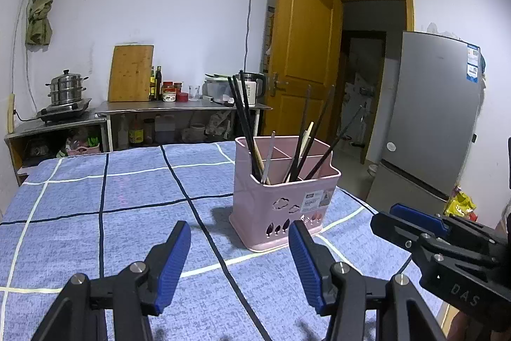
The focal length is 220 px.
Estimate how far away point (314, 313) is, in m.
0.199
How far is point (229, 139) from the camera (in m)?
1.799
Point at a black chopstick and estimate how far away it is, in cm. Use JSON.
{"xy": [304, 153], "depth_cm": 30.2}
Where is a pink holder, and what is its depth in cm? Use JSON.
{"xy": [262, 216], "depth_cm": 27.4}
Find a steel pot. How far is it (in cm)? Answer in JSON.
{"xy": [66, 88], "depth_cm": 93.5}
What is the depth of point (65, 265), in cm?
20.0
